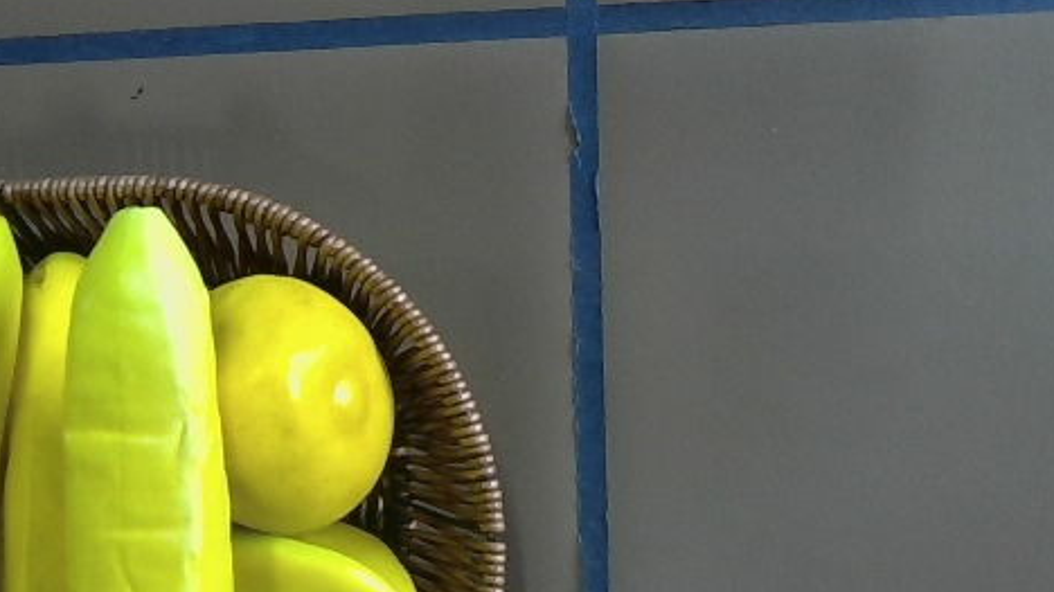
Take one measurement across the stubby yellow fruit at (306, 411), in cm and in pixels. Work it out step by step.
True size ~ 7.2 cm
Edges: (294, 280), (318, 526)
Apparent size = sqrt((318 - 294)**2 + (526 - 280)**2) = 247 px
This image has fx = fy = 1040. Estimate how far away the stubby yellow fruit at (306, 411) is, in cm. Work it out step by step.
Distance = focal length * true size / apparent size = 1040 * 7.2 / 247 = 30.3 cm
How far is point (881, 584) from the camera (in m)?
0.348
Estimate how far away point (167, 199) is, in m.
0.327
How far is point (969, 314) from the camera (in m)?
0.344
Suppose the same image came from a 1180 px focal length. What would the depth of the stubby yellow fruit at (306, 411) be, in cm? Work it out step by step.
Distance = focal length * true size / apparent size = 1180 * 7.2 / 247 = 34.4 cm
